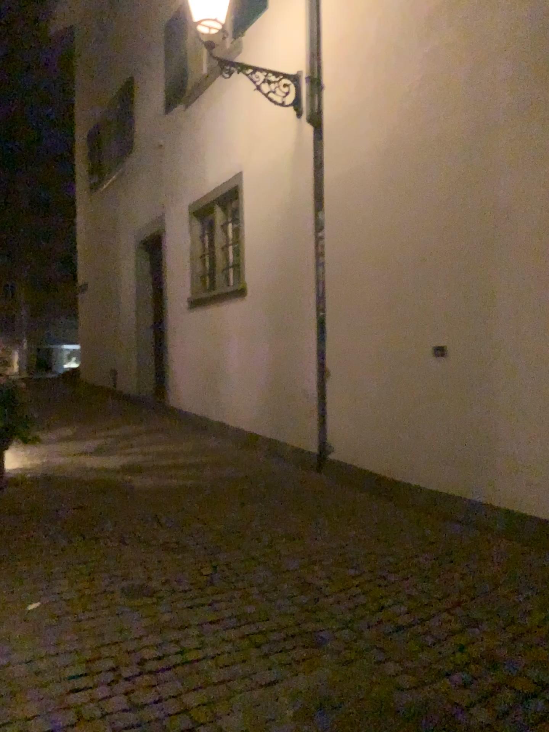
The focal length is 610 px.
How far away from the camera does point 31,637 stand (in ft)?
8.99

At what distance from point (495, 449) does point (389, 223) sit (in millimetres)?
1970

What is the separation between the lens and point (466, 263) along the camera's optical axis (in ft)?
14.1

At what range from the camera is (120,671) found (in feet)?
8.23

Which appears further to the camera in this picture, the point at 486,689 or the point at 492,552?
the point at 492,552

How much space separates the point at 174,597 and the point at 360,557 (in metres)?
1.17

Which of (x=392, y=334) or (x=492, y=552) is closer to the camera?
(x=492, y=552)

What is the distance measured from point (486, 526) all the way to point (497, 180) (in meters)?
2.29

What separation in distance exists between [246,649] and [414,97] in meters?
4.01

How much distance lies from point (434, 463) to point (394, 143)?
8.28ft

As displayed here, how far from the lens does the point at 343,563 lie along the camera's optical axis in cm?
366

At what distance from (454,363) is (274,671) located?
259cm

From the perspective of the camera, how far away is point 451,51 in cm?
436

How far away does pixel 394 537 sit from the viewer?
4016mm

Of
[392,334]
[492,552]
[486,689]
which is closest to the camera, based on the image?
[486,689]

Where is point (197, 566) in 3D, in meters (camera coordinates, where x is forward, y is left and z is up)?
(3.63, 0.45, -1.23)

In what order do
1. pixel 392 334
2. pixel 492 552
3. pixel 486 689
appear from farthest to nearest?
1. pixel 392 334
2. pixel 492 552
3. pixel 486 689

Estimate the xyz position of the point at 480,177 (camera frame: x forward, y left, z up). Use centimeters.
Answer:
(416, -140, 123)

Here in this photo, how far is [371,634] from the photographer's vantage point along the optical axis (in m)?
2.87

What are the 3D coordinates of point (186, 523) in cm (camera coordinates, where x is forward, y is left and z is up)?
(441, 63, -119)

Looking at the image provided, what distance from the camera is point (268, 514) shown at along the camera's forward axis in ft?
15.0

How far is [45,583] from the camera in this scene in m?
3.33
